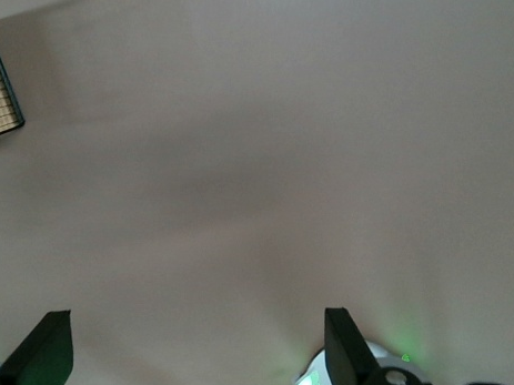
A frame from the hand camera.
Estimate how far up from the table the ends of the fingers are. About 0.475 meters.
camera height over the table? About 0.612 meters.
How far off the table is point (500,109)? About 0.000 meters.
